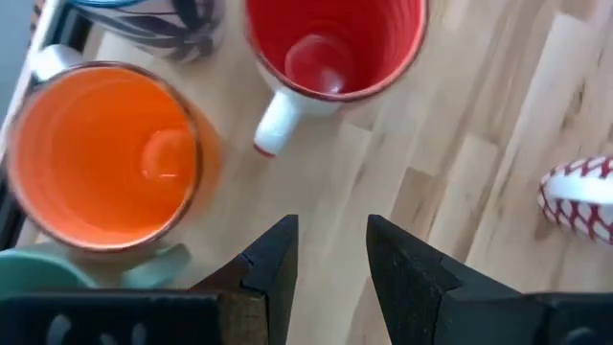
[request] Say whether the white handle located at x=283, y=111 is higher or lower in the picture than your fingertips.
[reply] Higher
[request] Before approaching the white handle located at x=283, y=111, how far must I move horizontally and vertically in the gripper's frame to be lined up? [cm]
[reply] Left by 2.2 cm and up by 3.3 cm
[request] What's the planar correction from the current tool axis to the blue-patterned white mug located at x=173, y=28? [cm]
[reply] Left by 8.1 cm and up by 7.3 cm
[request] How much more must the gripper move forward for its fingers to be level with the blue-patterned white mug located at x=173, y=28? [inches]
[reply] 3.2 in
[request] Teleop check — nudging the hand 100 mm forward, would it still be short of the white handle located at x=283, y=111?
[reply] No
